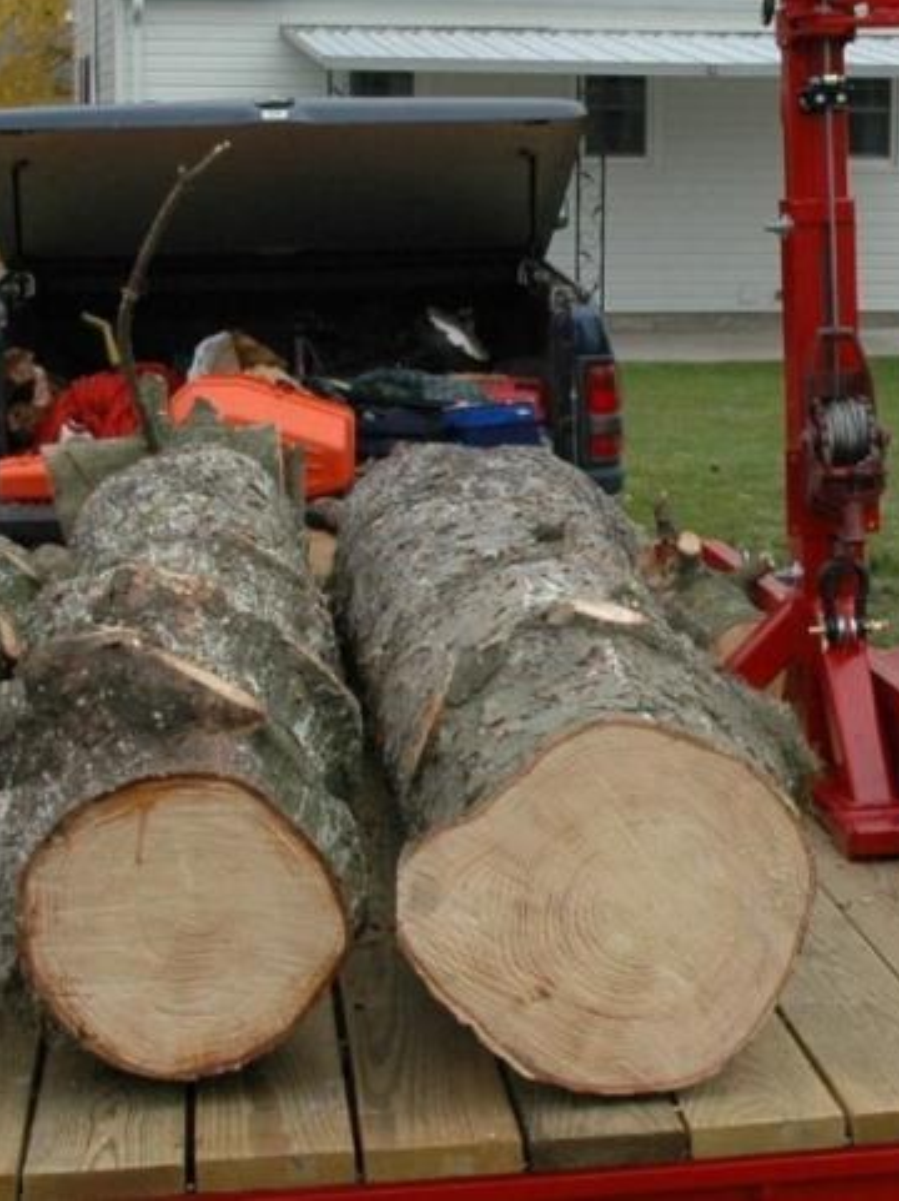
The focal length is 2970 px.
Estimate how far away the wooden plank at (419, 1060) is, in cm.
456.2
